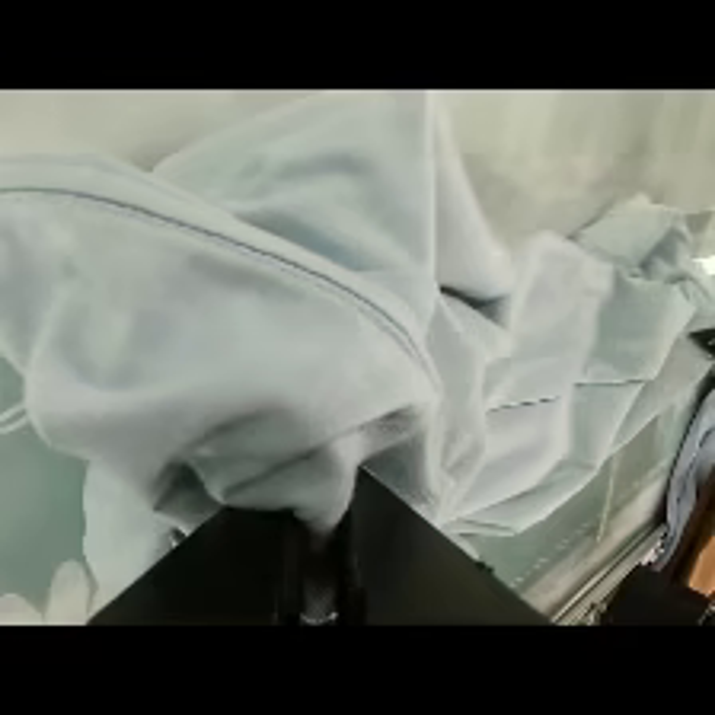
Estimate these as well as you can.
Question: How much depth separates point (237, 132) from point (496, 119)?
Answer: Point (496, 119) is 95 millimetres farther back.

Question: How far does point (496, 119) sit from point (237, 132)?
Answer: Roughly 136 millimetres in a straight line.

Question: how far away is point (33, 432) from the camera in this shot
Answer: About 206 millimetres.

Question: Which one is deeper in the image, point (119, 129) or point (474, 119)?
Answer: Point (474, 119) is further away.

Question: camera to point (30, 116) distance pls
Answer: About 171 millimetres from the camera.

